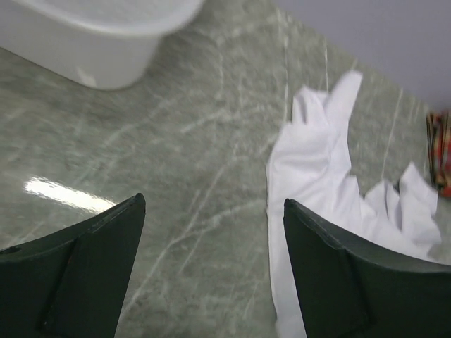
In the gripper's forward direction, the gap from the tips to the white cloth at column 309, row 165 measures 212 mm.
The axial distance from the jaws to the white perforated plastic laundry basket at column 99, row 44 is 165 mm.
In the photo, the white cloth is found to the right of the gripper.
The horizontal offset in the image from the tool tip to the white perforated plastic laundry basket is 110 mm left.
